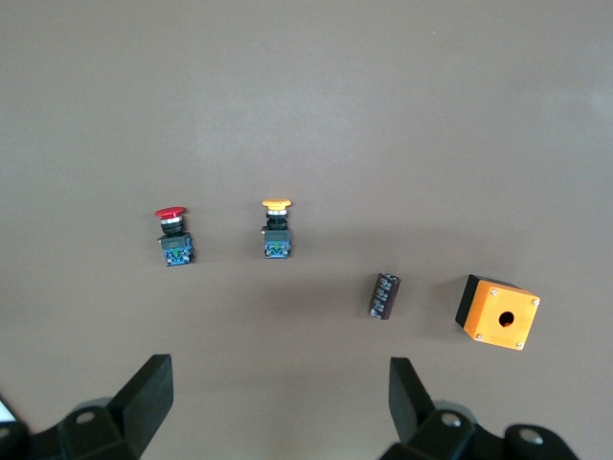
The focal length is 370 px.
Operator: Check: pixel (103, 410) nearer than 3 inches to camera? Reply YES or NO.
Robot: NO.
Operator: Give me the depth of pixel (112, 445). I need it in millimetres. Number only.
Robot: 95
